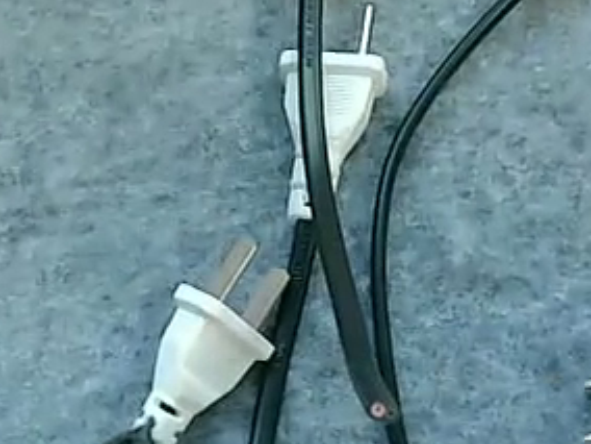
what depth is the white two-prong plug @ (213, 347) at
around 20.5cm
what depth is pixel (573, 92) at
around 25.1cm
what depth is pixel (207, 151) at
around 25.1cm
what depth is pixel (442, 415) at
around 21.4cm
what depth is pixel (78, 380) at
around 22.4cm
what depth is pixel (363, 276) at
around 23.1cm
